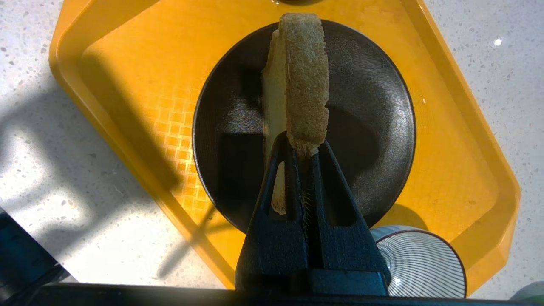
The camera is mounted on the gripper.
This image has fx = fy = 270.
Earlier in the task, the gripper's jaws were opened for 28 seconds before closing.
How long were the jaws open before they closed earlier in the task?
28 seconds

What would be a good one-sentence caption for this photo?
A black gripper holds a piece of bread over a dark round plate on a yellow tray.

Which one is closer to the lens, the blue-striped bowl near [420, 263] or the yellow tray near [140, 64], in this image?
the yellow tray

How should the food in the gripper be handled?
Grip it gently so that it doesn't get crushed or crumble.

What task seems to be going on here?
The gripper seems to be picking up a piece of bread from a plate or putting it down there.

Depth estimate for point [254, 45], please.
approximately 8.4 inches

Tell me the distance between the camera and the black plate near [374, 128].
approximately 9.6 inches

